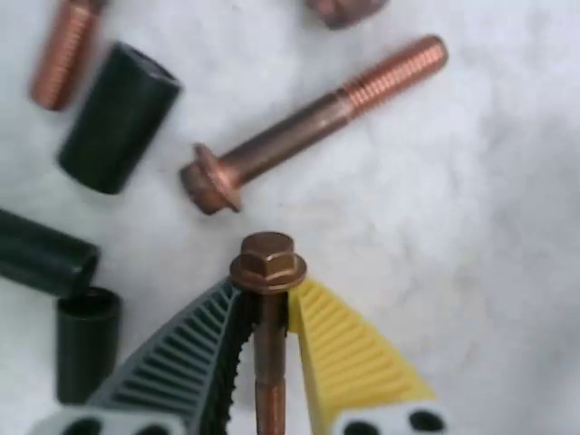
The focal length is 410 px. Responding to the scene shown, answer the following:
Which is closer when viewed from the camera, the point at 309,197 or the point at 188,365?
the point at 188,365

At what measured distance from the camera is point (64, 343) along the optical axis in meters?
0.124

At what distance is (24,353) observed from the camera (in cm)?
13.8

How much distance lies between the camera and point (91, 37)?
0.100 meters

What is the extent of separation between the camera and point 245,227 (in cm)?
12.5

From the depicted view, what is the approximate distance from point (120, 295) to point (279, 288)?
5.6 cm

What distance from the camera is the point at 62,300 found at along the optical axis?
4.77 inches

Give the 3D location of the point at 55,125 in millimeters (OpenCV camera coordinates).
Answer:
(-66, -26, 114)

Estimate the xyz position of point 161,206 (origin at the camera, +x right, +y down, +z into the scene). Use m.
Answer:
(-0.039, -0.003, 0.122)

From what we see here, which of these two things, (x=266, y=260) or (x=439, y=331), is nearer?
(x=266, y=260)

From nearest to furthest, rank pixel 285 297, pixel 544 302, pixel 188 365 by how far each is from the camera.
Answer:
1. pixel 188 365
2. pixel 285 297
3. pixel 544 302

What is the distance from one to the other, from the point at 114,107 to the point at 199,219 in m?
0.040

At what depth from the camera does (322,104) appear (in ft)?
0.341

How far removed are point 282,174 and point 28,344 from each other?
103mm

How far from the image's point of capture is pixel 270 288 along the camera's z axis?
0.110m

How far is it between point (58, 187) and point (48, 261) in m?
0.022

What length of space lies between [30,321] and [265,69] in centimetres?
11.1

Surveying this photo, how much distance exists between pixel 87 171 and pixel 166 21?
0.043m

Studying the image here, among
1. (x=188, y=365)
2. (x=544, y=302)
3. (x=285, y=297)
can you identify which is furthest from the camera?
(x=544, y=302)

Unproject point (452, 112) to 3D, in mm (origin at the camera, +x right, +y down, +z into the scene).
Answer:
(45, -29, 115)

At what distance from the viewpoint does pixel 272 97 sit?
0.368 ft

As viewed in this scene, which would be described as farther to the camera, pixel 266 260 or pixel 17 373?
pixel 17 373

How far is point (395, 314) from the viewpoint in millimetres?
137
